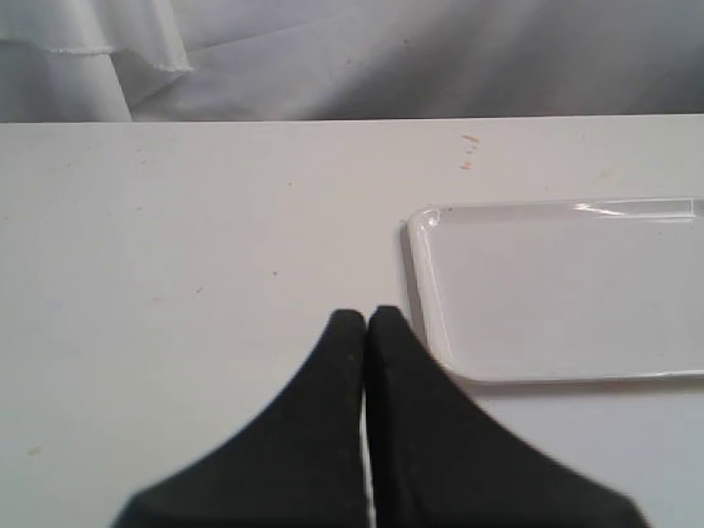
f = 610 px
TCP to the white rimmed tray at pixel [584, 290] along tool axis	28.4cm
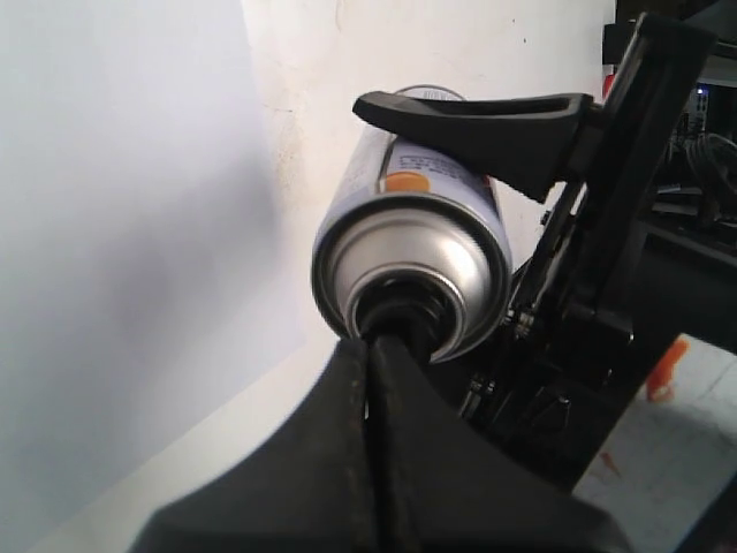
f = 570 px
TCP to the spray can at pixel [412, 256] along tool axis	4.5cm
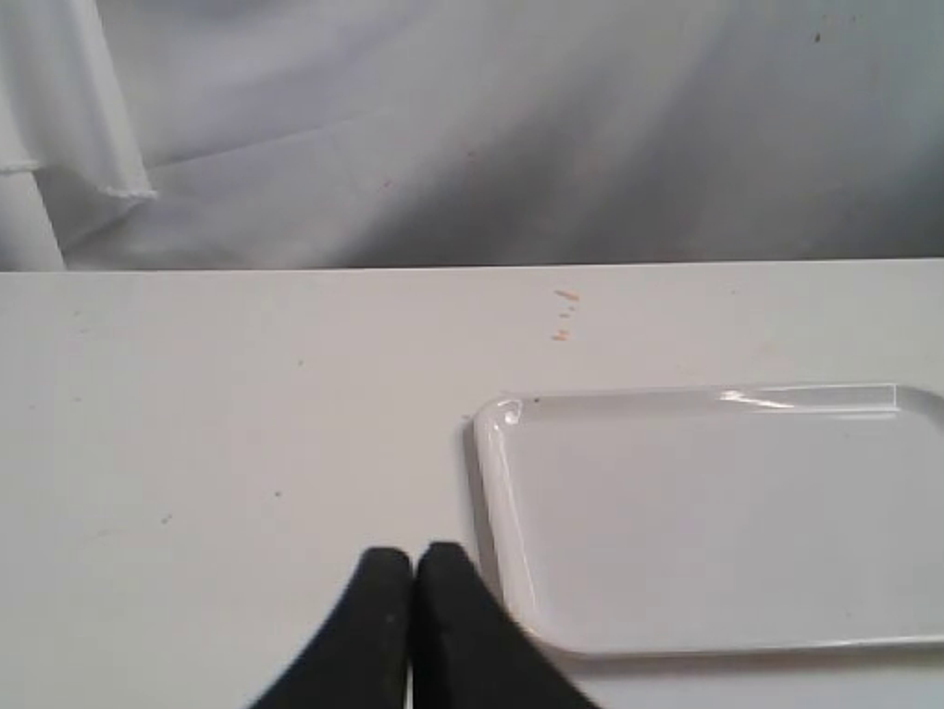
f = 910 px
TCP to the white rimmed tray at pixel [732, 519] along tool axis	28.5cm
